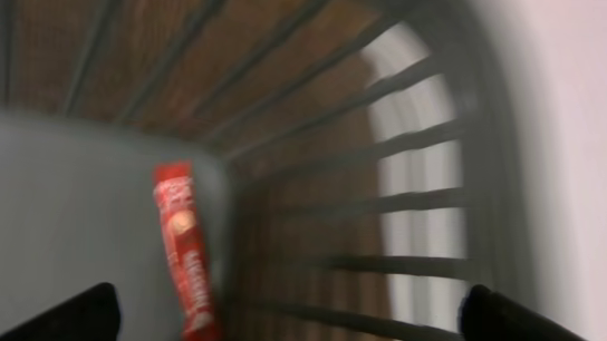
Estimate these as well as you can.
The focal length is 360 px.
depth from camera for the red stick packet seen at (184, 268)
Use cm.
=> 29.4 cm.
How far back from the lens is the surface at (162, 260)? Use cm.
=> 28.6 cm.
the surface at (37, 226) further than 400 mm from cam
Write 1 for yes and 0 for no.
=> 0
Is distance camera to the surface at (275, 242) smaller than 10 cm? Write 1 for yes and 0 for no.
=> 0
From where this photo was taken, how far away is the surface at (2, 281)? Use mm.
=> 222 mm.
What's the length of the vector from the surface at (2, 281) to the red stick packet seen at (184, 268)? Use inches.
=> 4.7 in.
